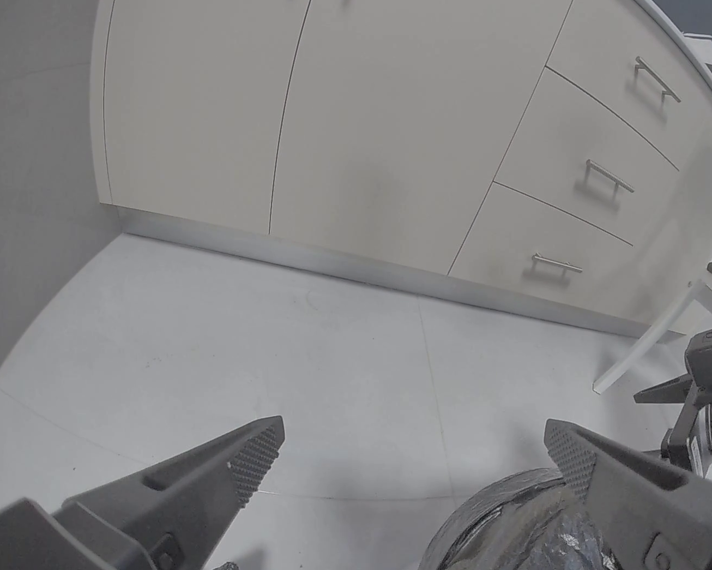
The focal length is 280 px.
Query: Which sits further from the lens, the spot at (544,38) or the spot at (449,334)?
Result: the spot at (449,334)
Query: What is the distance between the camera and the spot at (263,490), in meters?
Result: roughly 0.311 m
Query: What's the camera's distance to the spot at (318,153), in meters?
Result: roughly 0.451 m
